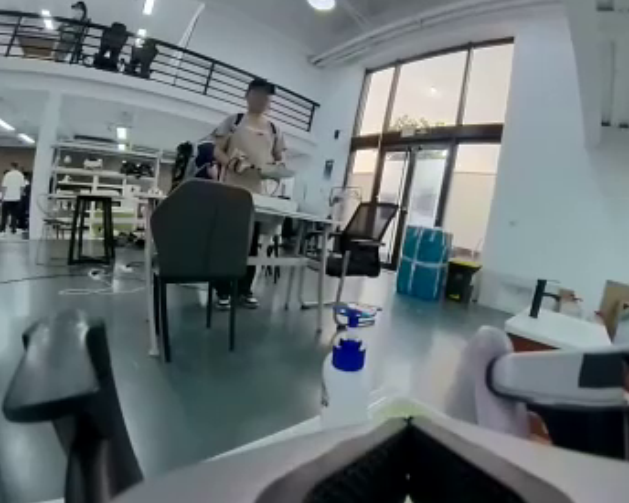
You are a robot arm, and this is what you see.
(1) Could you estimate how far the spot at <410, 103> is from the camera (centimetres)? Reply in plain English.
Solution: From the viewpoint of this photo, the spot at <410, 103> is 445 cm away.
(2) between the spot at <286, 344> and the spot at <615, 231> which is further from camera
Reply in plain English.
Solution: In terms of distance to the camera, between the spot at <286, 344> and the spot at <615, 231> the larger belongs to the spot at <615, 231>.
(3) Length of the straight line joining the spot at <624, 220> and the spot at <615, 231> (centimetres)? Reply in plain English.
Solution: The direct distance between the spot at <624, 220> and the spot at <615, 231> works out to 17 cm.
(4) What distance separates the spot at <624, 220> from the camera (centimetres)? Reply in plain English.
Solution: The spot at <624, 220> is at a depth of 176 cm.
(5) Need the farther of the spot at <223, 141> and the spot at <234, 55> from the camera. Reply in plain English.
Solution: Between the spot at <223, 141> and the spot at <234, 55>, the greater distance from the camera belongs to the spot at <234, 55>.
(6) What is the depth value of the spot at <353, 229> (centimetres)? Reply in plain English.
Solution: In camera coordinates, the spot at <353, 229> has a depth of 215 cm.
